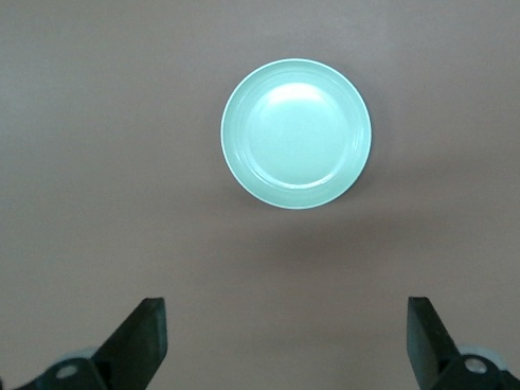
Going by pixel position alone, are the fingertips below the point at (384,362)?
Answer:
no
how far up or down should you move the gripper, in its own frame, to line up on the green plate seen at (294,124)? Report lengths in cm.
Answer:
up by 6.3 cm
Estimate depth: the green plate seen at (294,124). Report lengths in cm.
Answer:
54.9 cm
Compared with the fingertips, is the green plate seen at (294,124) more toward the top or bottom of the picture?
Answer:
top
